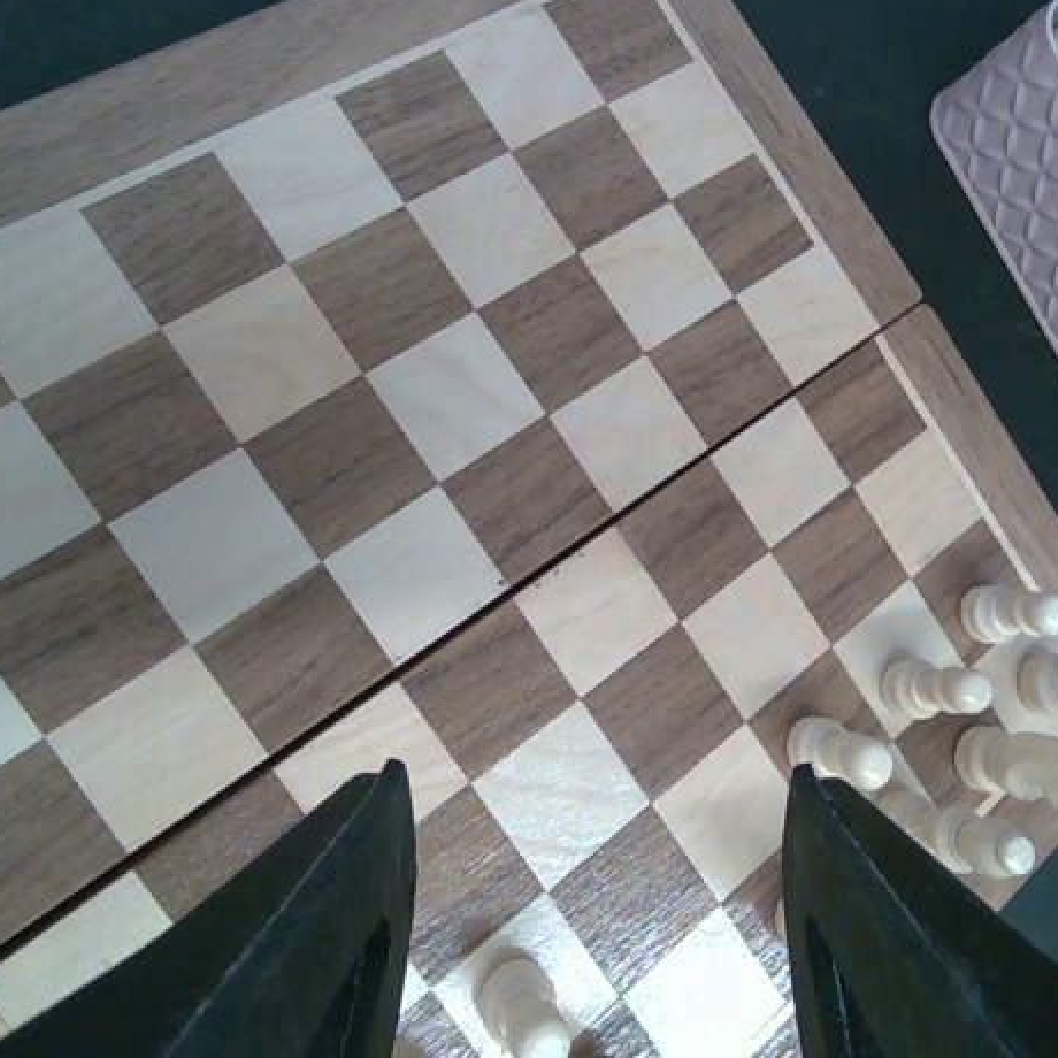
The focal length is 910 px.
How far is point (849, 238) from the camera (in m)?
0.25
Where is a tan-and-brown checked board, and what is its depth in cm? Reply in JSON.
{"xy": [479, 316], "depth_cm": 21.1}
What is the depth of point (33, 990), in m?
0.17
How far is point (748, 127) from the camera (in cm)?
24.2
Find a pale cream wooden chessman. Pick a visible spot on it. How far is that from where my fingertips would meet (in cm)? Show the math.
Where the fingertips would meet: at (603, 824), depth ≈ 9.6 cm
Pale cream wooden chessman: at (1024, 764), depth ≈ 21.5 cm
Ahead = object depth − fingertip depth = 21.5 − 9.6 = 11.9 cm
Right of the fingertips ≈ 10.2 cm
Down from the fingertips ≈ 2.7 cm
Straight-line distance = √(ahead² + right² + down²) = √(11.9² + 10.2² + 2.7²) = 15.9 cm
